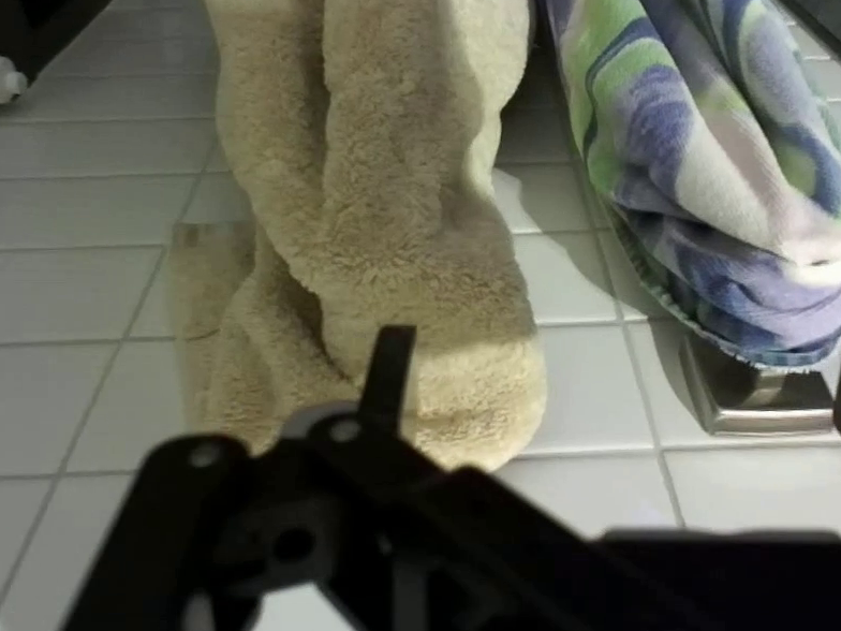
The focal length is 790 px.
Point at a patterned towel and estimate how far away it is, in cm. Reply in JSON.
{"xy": [711, 96], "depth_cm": 32.8}
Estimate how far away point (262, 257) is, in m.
0.303
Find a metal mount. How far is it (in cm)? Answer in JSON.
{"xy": [754, 400], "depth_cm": 30.2}
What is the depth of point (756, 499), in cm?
28.4
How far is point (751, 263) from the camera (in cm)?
27.0
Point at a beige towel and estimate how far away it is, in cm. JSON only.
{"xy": [410, 127], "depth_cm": 28.9}
